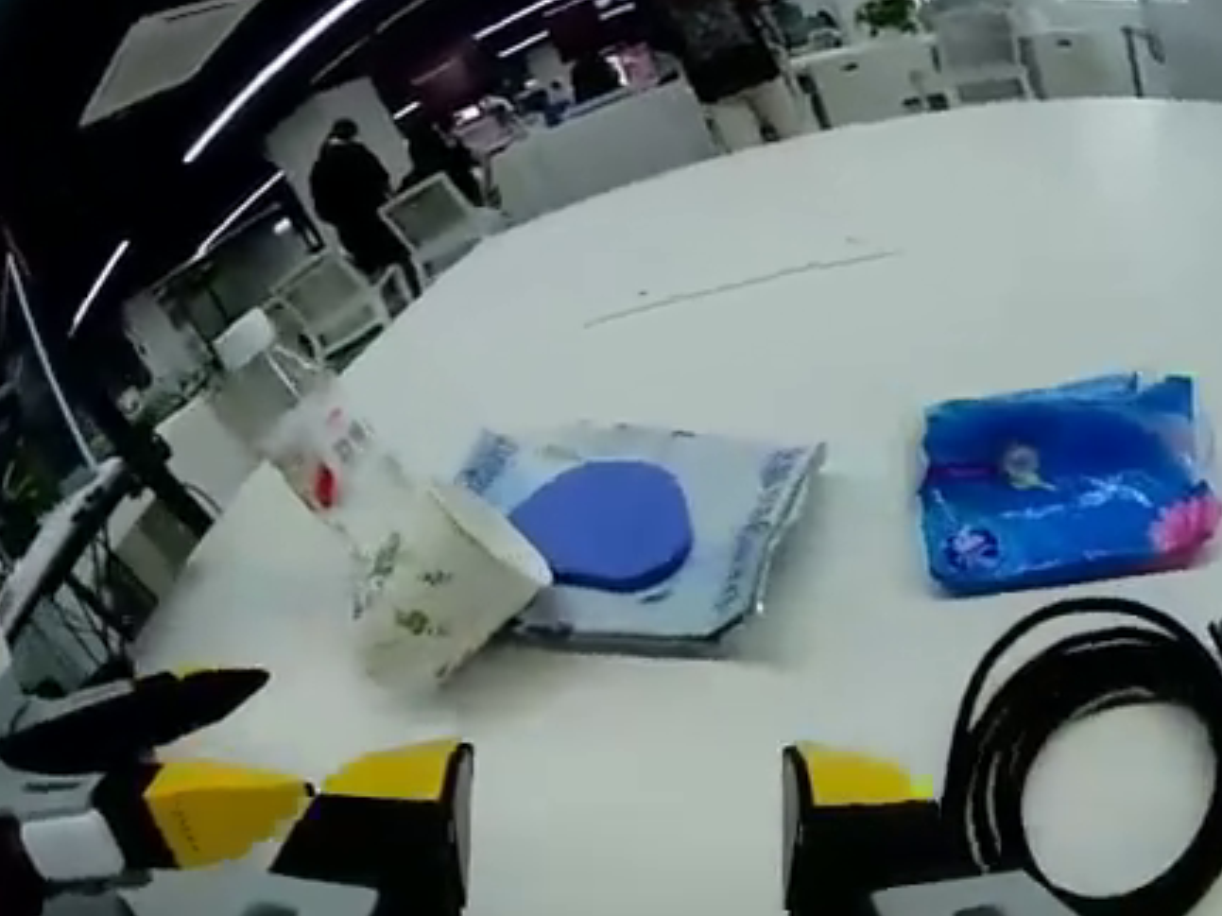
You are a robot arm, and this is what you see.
Moving the blue tissue pack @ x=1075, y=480 which way, left or right, would make it less off-centre in the picture? Format: JSON
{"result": "left"}
True or false: from the camera, it is false that the blue disc is right of the blue tissue pack? Format: JSON
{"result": "true"}
A shout from the camera bounces off each object. Which of the blue disc or the blue tissue pack sends its echo back quicker? Format: JSON
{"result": "the blue tissue pack"}
